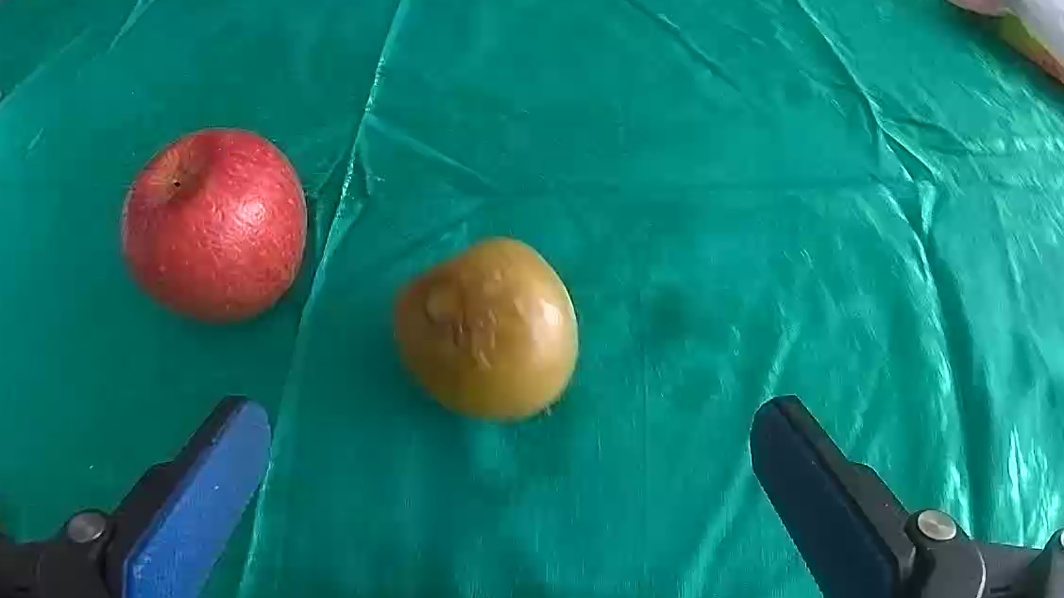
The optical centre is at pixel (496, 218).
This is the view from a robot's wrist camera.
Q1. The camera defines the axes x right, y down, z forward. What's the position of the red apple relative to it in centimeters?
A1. (-8.8, -0.3, 16.0)

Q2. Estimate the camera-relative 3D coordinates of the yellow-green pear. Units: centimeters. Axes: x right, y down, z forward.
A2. (-0.5, 2.4, 14.7)

